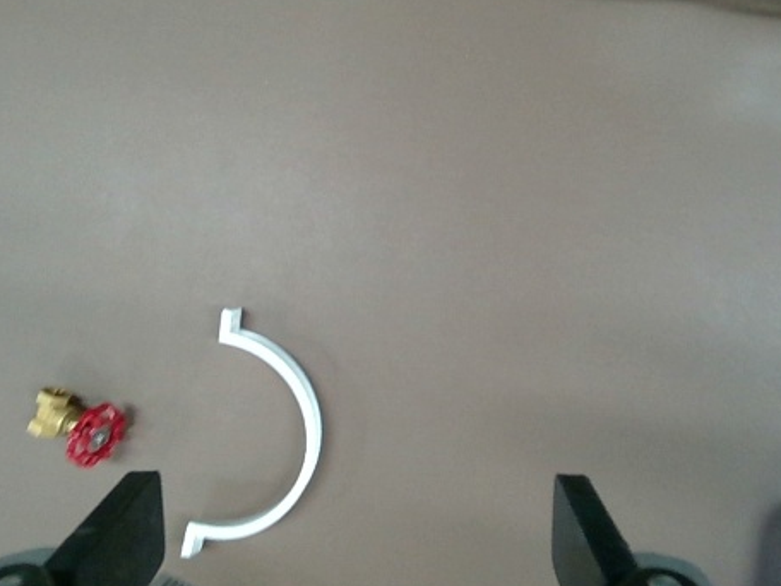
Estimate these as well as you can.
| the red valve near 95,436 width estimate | 3.5 centimeters |
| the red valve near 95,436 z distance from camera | 51.3 centimeters |
